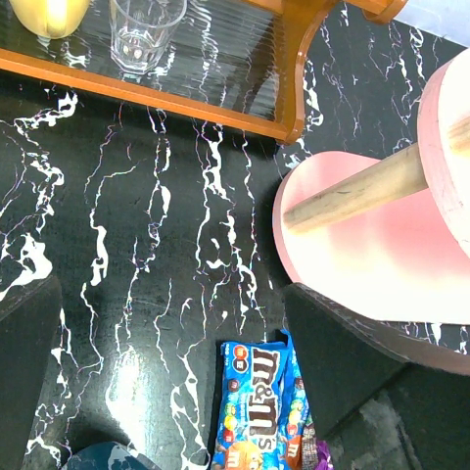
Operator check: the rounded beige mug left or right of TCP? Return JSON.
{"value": "left"}
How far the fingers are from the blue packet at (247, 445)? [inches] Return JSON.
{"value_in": 8.8}
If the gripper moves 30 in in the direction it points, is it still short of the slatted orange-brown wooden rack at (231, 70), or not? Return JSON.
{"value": false}
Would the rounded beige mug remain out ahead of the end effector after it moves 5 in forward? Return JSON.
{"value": true}
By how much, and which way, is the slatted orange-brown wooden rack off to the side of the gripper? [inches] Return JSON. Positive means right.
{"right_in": 2.3}
